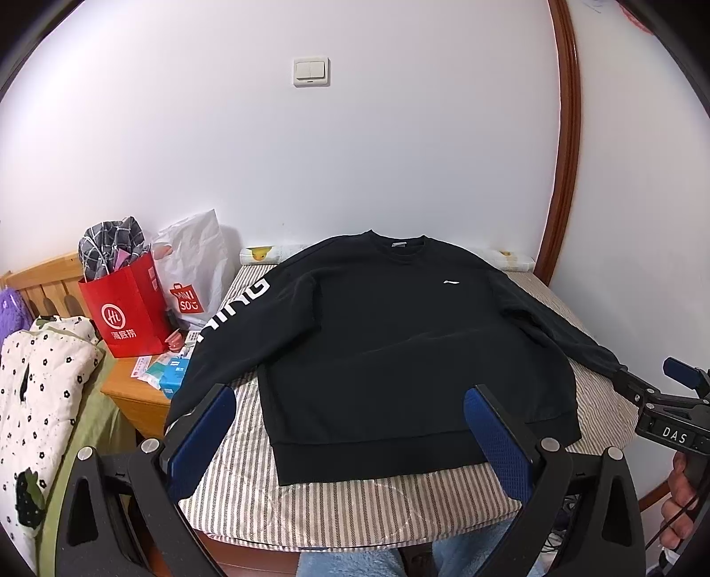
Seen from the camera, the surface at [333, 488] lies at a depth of 10.1 inches.
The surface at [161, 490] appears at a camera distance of 1.7 inches.
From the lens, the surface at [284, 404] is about 13.8 inches away.
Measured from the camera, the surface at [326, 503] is 9.5 inches away.
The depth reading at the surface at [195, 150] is 22.1 inches.
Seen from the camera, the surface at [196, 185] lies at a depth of 24.3 inches.
